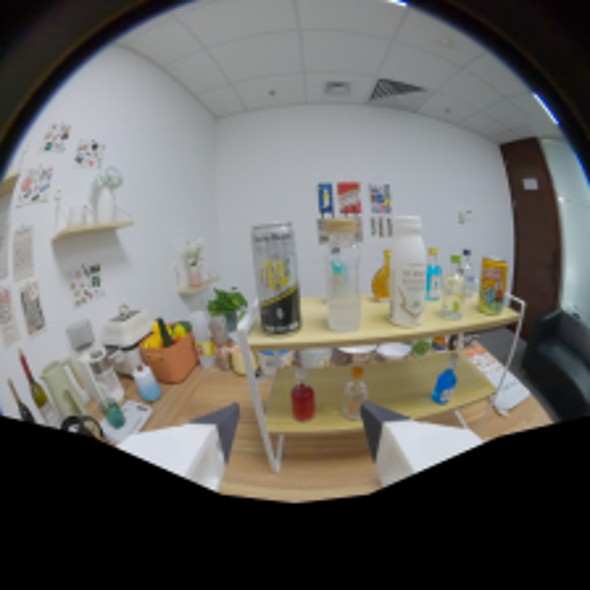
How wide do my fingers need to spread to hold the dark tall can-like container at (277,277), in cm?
4.9 cm
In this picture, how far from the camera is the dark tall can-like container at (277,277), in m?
0.276 m
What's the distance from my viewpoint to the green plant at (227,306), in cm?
147.1 cm
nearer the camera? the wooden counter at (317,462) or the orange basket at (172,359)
the wooden counter
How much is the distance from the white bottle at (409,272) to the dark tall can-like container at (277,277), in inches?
6.6 in
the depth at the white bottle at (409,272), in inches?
10.5 in
